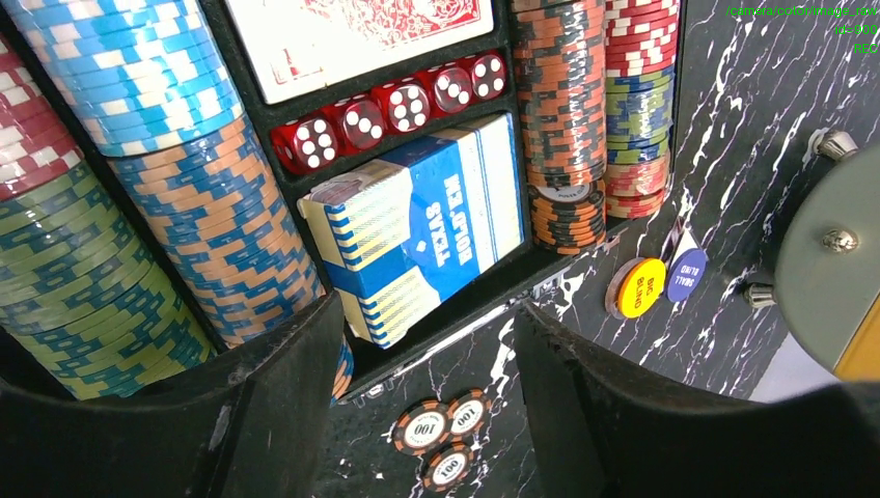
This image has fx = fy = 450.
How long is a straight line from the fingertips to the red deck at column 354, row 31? 9.2cm.
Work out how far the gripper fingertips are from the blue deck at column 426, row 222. 4.0cm.
